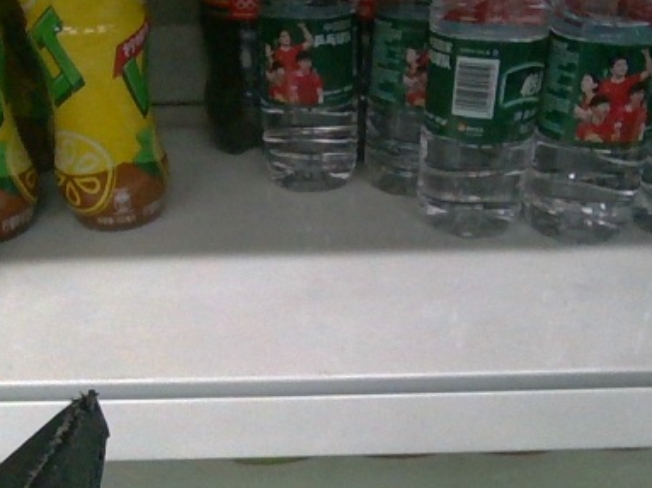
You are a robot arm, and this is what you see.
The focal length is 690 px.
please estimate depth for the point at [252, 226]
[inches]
Approx. 16.7 inches.

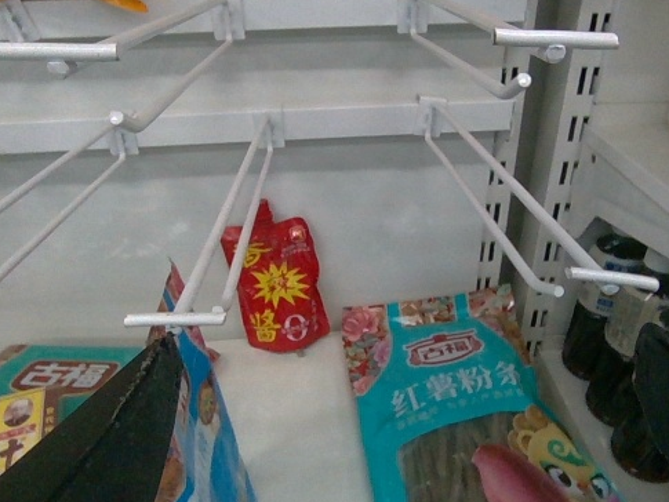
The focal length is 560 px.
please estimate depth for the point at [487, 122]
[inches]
Approx. 20.0 inches.

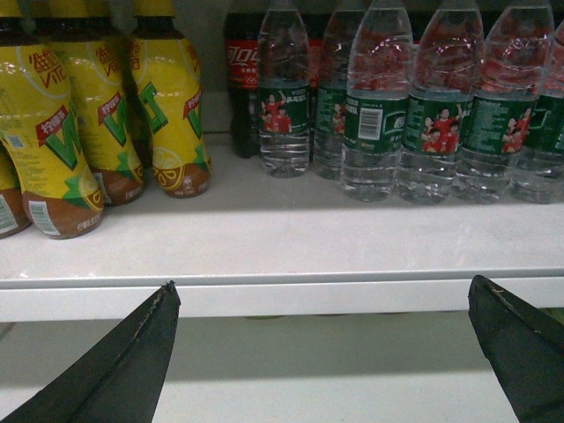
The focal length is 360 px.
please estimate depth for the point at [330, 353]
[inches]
Approx. 21.2 inches.

